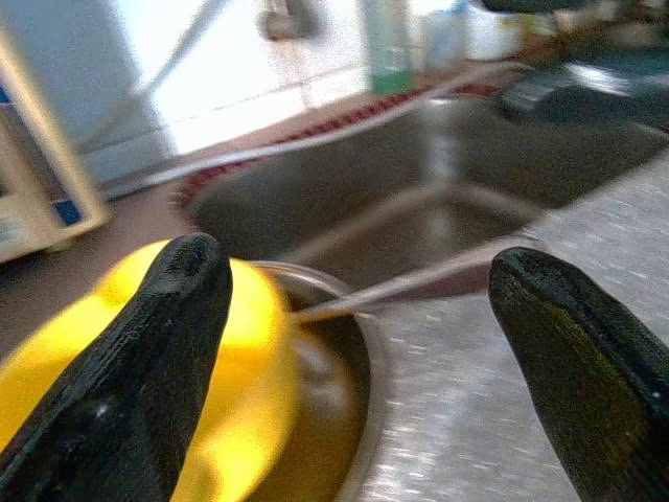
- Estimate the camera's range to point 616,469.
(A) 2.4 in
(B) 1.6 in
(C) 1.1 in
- (A) 2.4 in
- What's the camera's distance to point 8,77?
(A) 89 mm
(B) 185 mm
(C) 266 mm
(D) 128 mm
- (C) 266 mm
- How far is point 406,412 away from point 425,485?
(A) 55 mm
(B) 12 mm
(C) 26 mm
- (C) 26 mm
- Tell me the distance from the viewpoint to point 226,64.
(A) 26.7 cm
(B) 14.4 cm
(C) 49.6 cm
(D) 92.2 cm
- (C) 49.6 cm
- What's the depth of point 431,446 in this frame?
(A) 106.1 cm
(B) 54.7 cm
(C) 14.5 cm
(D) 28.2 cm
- (C) 14.5 cm
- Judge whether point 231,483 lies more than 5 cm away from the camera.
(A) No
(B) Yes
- (B) Yes
